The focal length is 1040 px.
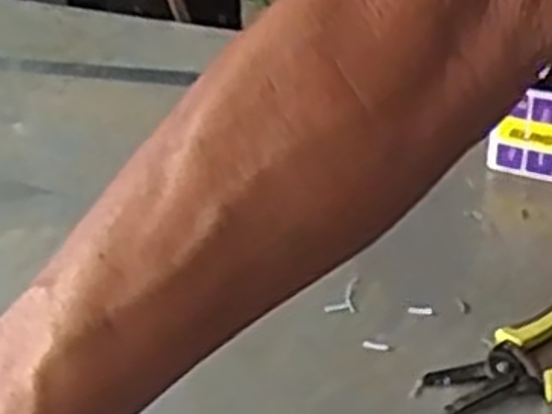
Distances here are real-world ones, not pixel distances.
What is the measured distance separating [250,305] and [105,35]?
0.780 metres

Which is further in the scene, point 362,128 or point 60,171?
point 60,171

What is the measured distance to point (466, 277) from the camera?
0.734 m

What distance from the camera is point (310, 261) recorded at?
13.38 inches

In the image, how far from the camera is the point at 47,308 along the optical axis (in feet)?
1.026

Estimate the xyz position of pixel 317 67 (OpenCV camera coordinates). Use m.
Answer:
(0.013, -0.041, 0.317)

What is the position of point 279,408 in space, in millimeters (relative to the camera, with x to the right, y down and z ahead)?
(1, 123, 634)

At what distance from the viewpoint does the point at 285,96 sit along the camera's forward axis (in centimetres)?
31.6

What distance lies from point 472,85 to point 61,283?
139 mm

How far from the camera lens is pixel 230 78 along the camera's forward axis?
1.059ft

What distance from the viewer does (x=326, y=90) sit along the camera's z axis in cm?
31.6

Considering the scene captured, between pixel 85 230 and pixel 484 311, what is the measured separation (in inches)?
17.18

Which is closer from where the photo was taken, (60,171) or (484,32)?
(484,32)

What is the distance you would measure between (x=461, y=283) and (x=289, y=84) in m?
0.437

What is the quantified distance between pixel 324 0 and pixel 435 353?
393 mm

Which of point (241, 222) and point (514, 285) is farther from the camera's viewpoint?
point (514, 285)

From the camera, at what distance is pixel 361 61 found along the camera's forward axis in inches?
12.41

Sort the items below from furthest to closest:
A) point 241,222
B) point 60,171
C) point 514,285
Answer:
point 60,171, point 514,285, point 241,222

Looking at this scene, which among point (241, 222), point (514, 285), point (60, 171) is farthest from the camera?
point (60, 171)

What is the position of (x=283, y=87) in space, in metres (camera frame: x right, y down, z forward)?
(0.003, -0.035, 0.317)

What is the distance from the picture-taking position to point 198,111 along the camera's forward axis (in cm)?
32.2

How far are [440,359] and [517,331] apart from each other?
5.6 centimetres

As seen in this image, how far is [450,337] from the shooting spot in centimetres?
68.2
